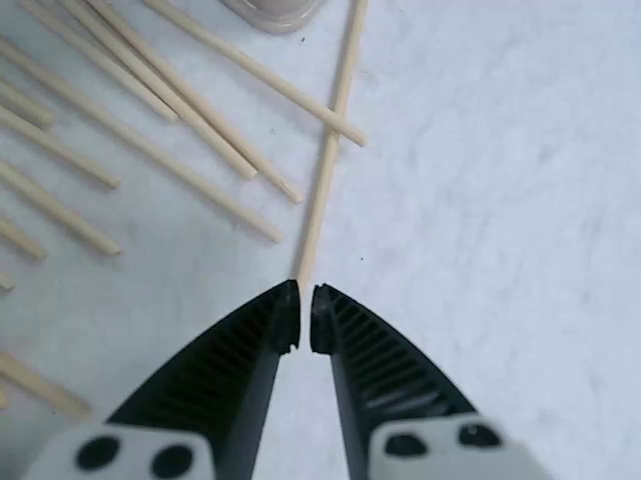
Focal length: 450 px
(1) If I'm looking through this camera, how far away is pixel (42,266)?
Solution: 167 millimetres
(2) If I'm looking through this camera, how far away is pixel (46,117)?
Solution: 176 millimetres
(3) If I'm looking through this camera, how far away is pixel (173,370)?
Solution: 96 millimetres
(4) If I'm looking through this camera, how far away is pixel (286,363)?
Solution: 176 millimetres
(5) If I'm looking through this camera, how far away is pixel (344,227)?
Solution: 190 millimetres
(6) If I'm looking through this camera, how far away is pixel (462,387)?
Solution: 186 millimetres
